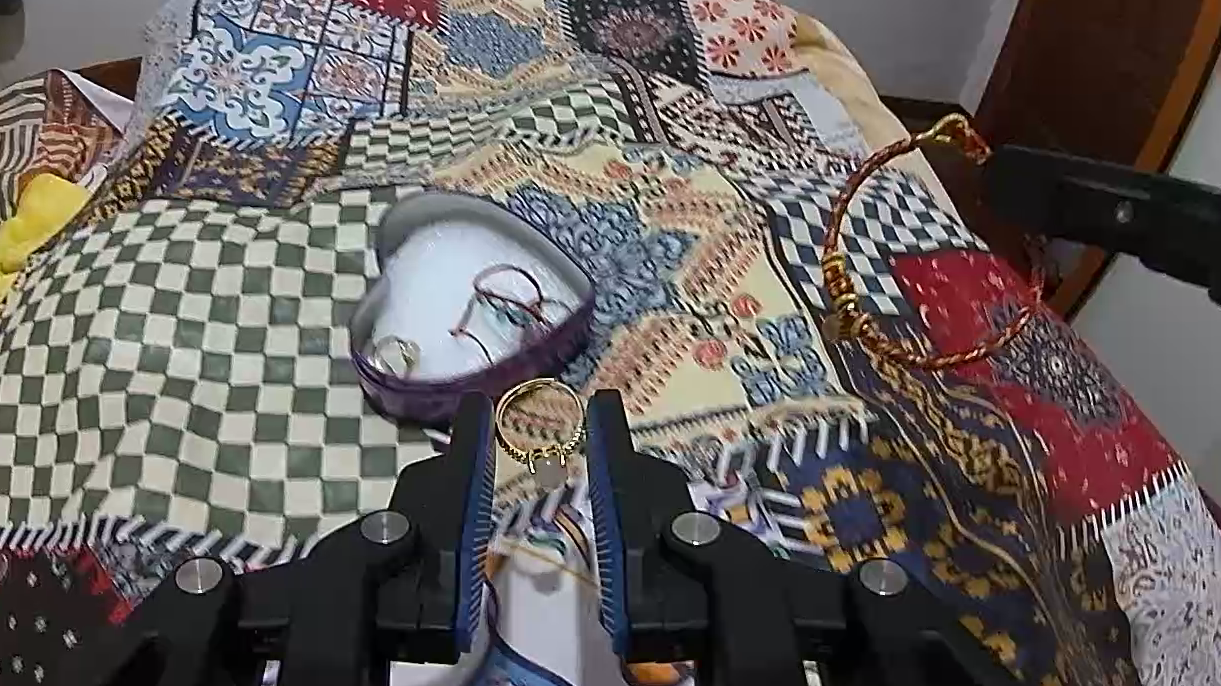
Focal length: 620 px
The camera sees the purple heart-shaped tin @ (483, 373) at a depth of 22.1cm.
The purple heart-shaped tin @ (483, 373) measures 9.2cm across.
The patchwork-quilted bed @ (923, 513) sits 17.3cm from the camera.
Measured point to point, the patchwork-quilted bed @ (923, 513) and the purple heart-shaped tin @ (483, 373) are 17.0cm apart.
